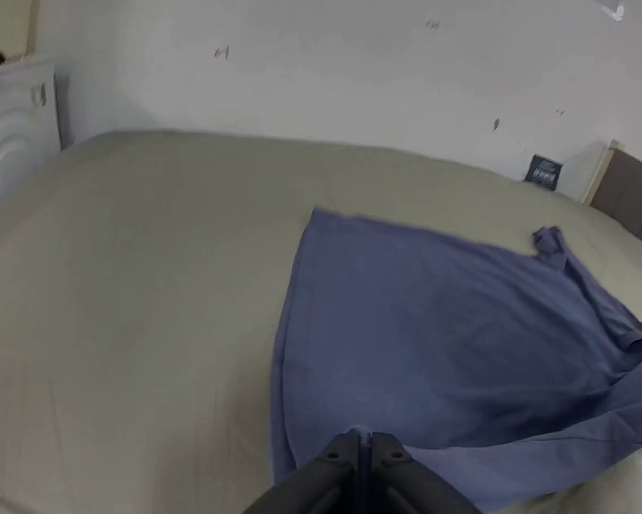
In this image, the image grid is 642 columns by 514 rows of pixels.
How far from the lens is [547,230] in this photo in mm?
536

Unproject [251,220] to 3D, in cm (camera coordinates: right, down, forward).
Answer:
(-10.2, -5.5, 46.4)

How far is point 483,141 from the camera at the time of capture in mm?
1044

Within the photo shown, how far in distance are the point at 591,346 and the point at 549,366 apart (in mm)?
103

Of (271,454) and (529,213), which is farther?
(529,213)

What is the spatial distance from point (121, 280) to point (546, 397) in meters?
0.480

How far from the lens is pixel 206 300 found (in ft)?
1.045

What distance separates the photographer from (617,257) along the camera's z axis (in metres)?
0.602

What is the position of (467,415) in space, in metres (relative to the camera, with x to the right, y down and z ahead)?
(0.123, 0.133, 0.224)

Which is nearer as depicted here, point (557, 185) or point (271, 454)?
point (271, 454)

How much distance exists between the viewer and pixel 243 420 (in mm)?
216

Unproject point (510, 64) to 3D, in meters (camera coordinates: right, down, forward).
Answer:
(0.636, -0.729, 0.871)

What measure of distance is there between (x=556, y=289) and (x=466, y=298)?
0.191 metres

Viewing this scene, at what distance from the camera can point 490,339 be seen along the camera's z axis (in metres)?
0.304

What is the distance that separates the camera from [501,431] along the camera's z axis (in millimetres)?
209

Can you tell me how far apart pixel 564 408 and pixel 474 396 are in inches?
4.23

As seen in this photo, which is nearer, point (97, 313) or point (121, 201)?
point (97, 313)

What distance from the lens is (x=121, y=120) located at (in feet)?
3.151

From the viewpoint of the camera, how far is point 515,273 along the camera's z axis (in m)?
0.412

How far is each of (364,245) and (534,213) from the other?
60.6cm

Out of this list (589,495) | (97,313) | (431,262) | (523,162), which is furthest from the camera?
(523,162)

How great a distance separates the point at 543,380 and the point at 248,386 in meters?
0.295

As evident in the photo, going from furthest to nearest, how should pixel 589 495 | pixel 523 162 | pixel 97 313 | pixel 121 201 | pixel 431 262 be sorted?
pixel 523 162
pixel 121 201
pixel 431 262
pixel 97 313
pixel 589 495
